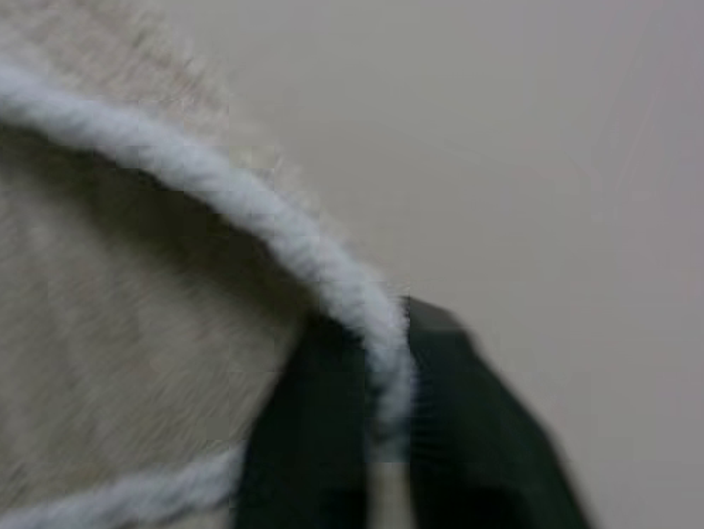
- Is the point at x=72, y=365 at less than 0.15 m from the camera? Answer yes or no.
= Yes.
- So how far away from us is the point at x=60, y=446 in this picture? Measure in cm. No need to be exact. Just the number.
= 8
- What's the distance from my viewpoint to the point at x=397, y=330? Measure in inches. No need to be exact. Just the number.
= 3
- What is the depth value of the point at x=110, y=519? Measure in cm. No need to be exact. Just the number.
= 8
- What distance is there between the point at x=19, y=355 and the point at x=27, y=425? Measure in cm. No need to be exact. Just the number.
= 1
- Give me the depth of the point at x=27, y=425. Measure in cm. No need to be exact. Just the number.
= 8
